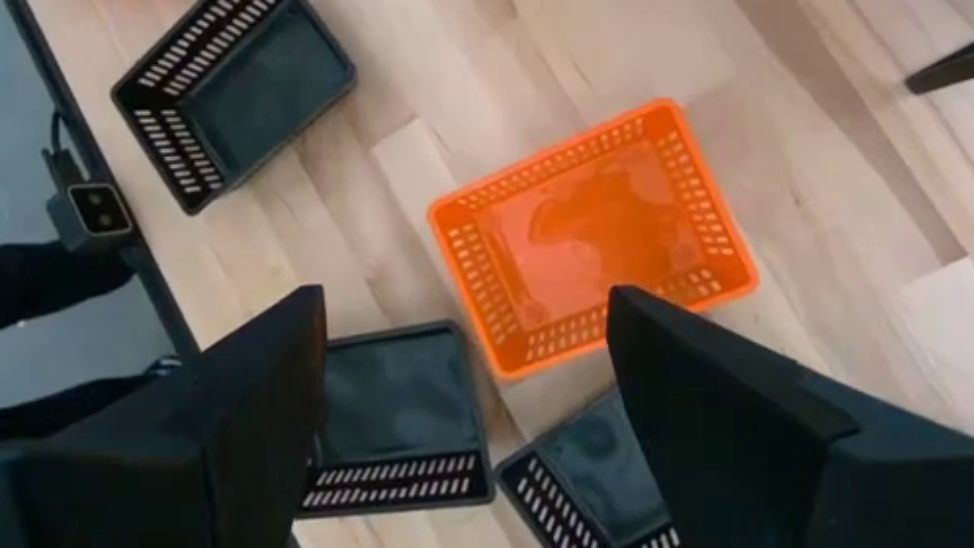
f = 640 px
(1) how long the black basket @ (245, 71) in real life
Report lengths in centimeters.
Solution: 15.5 cm
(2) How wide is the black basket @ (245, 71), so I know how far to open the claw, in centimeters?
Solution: 11.0 cm
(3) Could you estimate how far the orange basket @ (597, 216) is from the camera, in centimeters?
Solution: 40.7 cm
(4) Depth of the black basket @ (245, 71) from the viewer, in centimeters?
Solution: 47.8 cm
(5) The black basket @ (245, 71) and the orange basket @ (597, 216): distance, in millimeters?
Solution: 278 mm
